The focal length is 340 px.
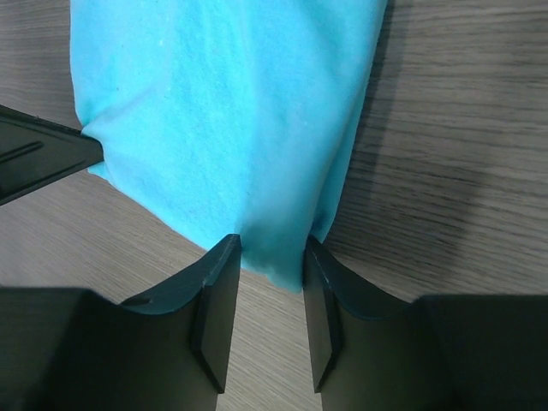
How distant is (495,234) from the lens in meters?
0.109

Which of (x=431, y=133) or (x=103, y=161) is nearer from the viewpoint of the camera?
(x=431, y=133)

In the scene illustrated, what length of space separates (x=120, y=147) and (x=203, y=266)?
13.6 cm

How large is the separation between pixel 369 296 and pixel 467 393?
0.051 m

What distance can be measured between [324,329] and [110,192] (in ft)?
0.686

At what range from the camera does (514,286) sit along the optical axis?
109mm

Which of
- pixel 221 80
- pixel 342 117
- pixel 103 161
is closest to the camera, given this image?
pixel 342 117

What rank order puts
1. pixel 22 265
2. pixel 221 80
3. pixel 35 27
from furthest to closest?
pixel 22 265
pixel 35 27
pixel 221 80

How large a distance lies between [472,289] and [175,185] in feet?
0.474

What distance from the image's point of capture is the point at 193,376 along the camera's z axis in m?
0.074

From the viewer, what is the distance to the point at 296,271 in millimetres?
144

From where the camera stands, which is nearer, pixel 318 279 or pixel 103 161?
pixel 318 279

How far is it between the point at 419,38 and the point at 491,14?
0.065 ft

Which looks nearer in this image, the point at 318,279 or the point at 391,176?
the point at 318,279

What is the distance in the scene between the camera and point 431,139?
0.114 m

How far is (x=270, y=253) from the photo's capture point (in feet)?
0.486

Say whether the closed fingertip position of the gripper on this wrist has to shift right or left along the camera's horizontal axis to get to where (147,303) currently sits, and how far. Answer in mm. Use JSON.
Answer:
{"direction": "left", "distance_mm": 25}

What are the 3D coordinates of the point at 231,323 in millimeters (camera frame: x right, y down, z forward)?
(-17, 45, 127)

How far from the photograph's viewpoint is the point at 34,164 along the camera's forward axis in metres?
0.207

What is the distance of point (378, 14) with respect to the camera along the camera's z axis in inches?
4.33

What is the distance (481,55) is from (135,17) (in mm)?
164

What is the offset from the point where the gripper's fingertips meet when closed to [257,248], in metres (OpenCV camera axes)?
(-0.005, 0.002, 0.003)

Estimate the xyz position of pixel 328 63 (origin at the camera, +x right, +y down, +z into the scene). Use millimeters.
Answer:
(19, -51, 120)

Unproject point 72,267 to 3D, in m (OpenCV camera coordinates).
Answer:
(-0.192, 0.059, 0.315)

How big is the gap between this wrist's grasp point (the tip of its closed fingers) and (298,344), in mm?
59

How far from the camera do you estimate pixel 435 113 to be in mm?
112

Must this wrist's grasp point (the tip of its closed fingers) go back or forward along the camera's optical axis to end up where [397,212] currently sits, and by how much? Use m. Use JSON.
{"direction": "back", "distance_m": 0.023}
